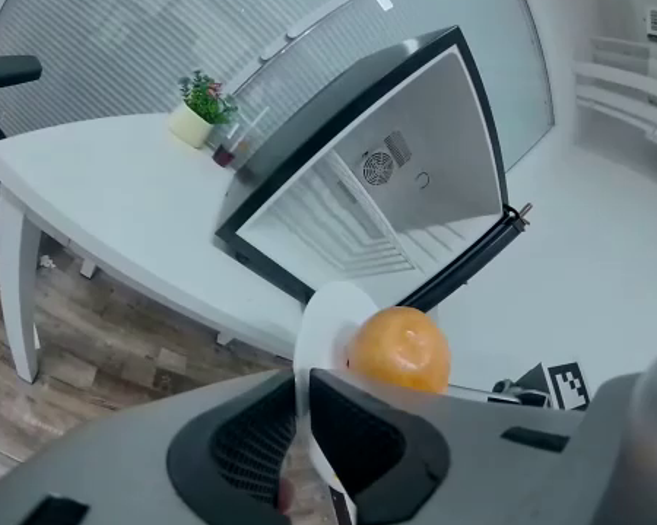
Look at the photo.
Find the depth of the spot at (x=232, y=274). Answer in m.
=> 0.304 meters.
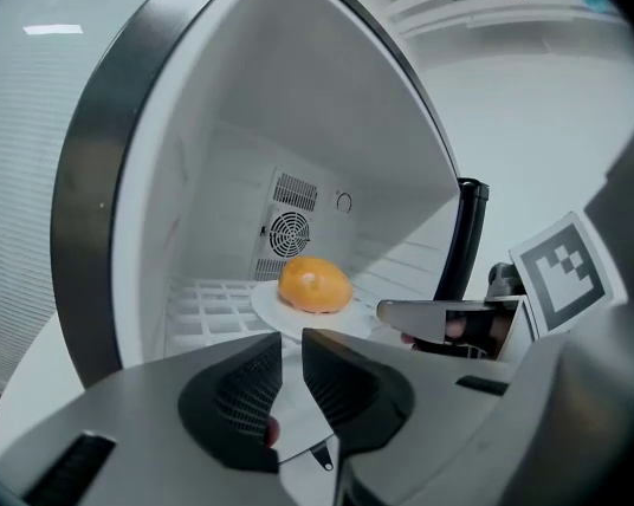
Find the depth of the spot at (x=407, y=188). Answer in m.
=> 0.307 meters.
